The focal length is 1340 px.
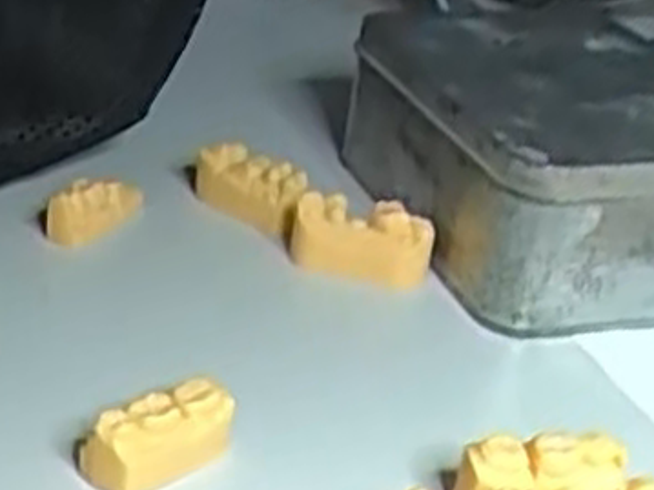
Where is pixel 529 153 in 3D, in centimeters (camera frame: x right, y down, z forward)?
(5.1, -2.3, 34.5)

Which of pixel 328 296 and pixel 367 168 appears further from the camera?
pixel 367 168

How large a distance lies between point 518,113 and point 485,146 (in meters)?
0.02

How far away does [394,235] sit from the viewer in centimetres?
37.6

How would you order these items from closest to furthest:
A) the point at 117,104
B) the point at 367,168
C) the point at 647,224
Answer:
1. the point at 647,224
2. the point at 117,104
3. the point at 367,168

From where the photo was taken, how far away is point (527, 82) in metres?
0.40

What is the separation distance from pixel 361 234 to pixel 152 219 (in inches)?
2.59

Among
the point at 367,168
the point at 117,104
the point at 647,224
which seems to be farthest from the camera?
the point at 367,168

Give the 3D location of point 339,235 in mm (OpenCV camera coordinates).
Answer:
(4, -3, 380)

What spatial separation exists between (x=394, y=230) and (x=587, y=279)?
54 mm

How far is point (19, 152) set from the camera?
38.9 centimetres

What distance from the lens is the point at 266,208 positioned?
39.1cm

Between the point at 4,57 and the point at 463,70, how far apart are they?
0.13 meters

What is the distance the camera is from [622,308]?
0.37m

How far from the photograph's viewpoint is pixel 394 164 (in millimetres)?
414

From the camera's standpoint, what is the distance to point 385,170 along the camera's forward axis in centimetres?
42.6

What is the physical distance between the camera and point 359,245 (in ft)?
1.25

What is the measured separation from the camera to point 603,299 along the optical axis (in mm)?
367

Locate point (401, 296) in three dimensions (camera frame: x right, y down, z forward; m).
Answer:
(0.021, 0.015, 0.384)

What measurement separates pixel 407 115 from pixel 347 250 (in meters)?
0.05

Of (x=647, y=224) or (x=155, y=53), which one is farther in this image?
(x=155, y=53)

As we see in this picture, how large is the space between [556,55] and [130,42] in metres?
0.13
